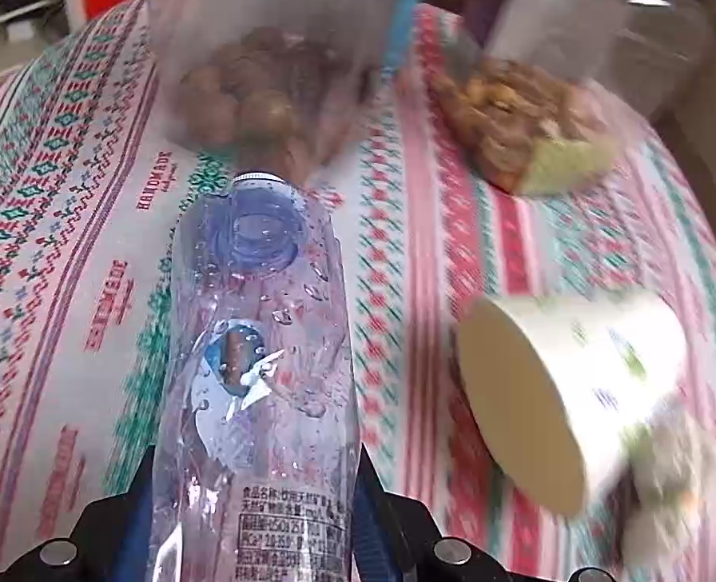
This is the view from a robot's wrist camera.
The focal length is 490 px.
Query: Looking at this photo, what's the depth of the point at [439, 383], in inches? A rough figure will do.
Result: Roughly 8 in from the viewpoint.
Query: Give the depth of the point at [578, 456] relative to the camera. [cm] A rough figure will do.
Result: The depth is 14 cm.
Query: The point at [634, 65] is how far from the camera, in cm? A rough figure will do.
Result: The depth is 19 cm.
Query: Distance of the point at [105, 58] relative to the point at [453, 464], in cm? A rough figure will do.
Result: They're about 29 cm apart.
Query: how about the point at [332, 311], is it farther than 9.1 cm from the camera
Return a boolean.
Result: True
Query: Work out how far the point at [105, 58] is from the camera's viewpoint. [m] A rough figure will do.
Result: Approximately 0.25 m.
